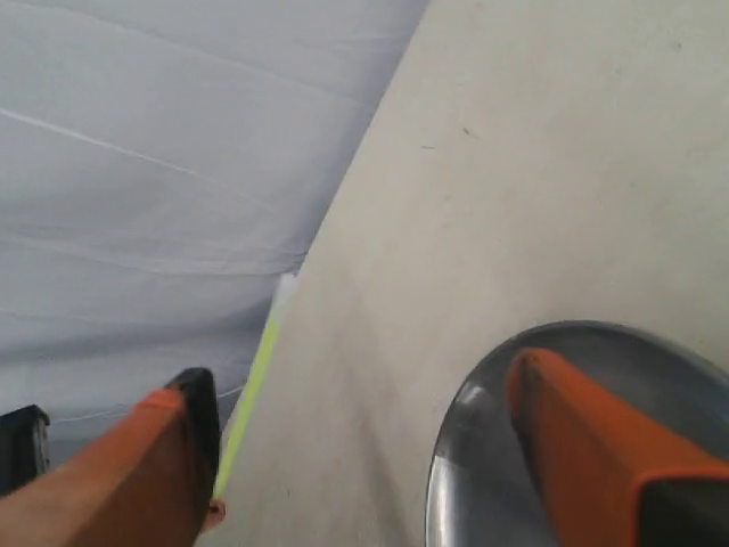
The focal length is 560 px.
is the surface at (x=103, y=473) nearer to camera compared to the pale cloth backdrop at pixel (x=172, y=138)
Yes.
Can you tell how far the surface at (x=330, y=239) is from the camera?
69.6 centimeters.
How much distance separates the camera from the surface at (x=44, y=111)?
58.7 centimeters.
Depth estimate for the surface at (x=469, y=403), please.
10.6 centimeters.
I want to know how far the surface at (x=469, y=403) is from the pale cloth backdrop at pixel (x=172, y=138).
60.5 centimeters.
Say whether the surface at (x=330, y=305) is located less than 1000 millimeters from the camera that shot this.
Yes.
